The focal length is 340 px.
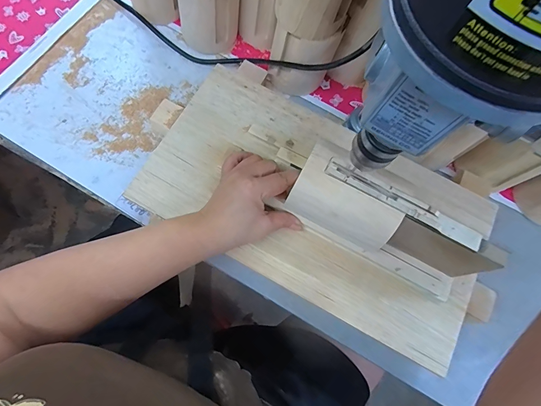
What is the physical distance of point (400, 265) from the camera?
373 mm

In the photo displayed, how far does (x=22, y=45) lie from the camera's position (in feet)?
1.429

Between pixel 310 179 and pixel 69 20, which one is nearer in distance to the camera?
pixel 310 179

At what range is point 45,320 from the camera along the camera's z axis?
0.251 m

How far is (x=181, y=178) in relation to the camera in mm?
384

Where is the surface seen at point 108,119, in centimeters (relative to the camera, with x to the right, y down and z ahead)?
(-21.1, -10.8, 42.4)

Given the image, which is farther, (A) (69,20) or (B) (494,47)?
(A) (69,20)

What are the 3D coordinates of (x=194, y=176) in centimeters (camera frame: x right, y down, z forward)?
(-8.8, -3.1, 38.6)

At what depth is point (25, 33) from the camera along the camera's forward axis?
44.2 cm

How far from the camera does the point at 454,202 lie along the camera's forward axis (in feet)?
1.368

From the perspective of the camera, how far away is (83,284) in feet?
0.880

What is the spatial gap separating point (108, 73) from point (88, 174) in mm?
150

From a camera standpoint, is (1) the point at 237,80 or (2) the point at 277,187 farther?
(1) the point at 237,80

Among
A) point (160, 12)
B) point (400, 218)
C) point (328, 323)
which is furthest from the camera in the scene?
point (160, 12)

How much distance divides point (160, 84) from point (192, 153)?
132mm

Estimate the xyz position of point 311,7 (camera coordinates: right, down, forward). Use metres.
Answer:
(0.040, -0.198, 0.346)

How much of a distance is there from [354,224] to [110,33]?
0.429 m

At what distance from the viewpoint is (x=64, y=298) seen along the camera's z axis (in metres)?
0.260

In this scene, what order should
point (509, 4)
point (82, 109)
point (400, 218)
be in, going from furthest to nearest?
1. point (82, 109)
2. point (400, 218)
3. point (509, 4)

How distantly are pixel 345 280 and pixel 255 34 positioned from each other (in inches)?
13.78

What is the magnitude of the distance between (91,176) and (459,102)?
39.0 cm

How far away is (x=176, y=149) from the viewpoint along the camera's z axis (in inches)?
15.42

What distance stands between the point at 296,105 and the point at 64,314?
0.341 metres
